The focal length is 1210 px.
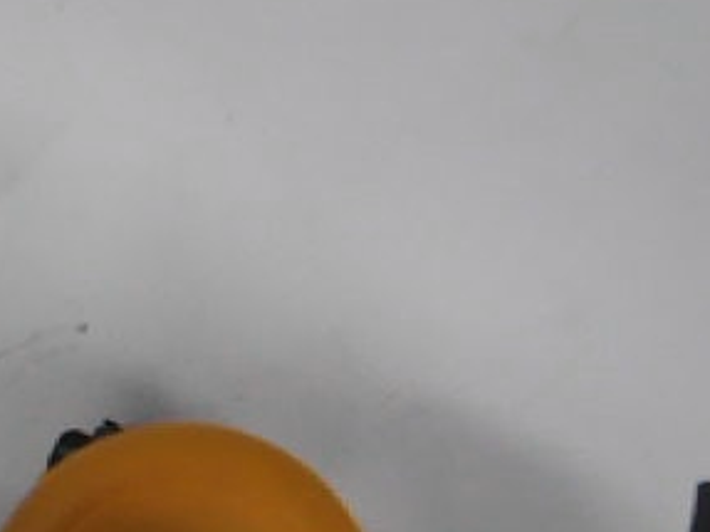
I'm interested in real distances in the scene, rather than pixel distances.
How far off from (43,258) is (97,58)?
3.4cm

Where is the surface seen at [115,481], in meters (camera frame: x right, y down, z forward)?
(-0.023, 0.021, 0.116)

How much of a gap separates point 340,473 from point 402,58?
0.069 meters

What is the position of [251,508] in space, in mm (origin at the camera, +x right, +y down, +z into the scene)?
(-10, 23, 115)

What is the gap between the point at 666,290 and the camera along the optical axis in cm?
20.4

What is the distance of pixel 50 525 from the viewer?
0.115 metres

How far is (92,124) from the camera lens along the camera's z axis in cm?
19.5

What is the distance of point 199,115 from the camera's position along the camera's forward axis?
0.648 ft

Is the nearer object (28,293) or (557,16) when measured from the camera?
(28,293)

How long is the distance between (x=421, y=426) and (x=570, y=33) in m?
0.071

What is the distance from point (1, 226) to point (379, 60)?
6.8 cm

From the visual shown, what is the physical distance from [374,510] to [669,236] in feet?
0.219

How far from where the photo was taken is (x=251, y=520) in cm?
11.5

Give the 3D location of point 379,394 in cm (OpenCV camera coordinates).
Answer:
(0.4, 2.1, 19.5)

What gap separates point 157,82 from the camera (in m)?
0.197

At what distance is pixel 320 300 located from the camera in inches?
7.71

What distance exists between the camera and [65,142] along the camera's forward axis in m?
0.194

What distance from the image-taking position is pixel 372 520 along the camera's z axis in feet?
0.627
